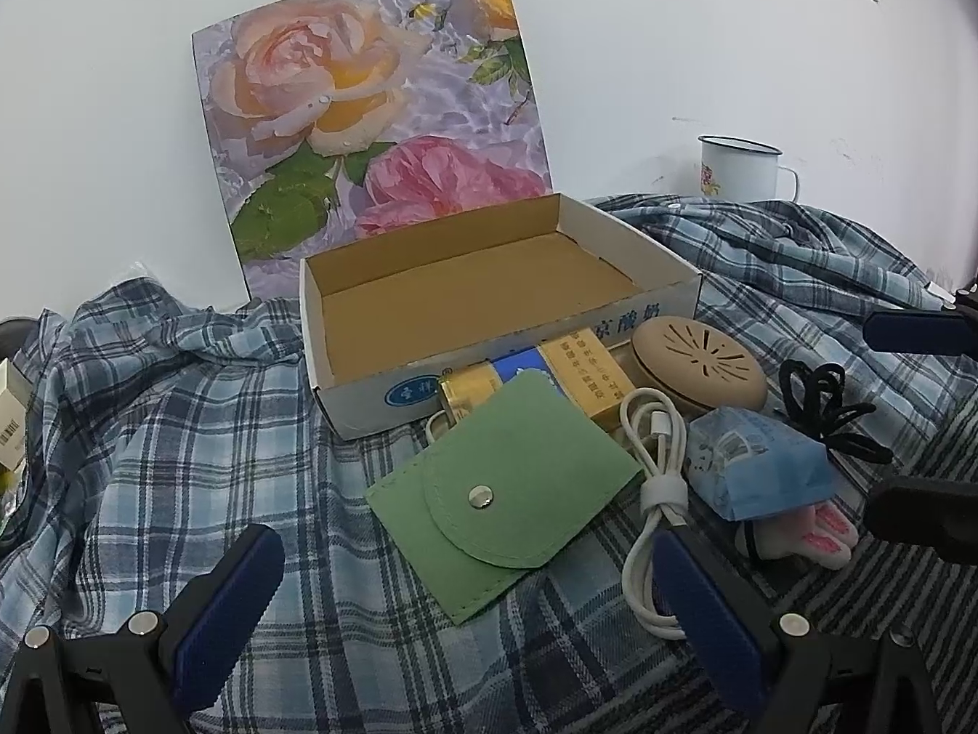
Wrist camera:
Q: If the green felt pouch were exchanged with the white enamel mug, would the green felt pouch have to travel leftward in the camera's view?
A: no
Q: Reading the photo as a north-up map, which of the green felt pouch or the white enamel mug would you reach first when walking in from its southern edge?
A: the green felt pouch
Q: Measuring in pixels up from the bottom edge of the photo, is the green felt pouch at a greater height than the white enamel mug?
A: no
Q: If the green felt pouch were moved slightly rightward in the frame, would it get farther from the white enamel mug in the image?
A: no
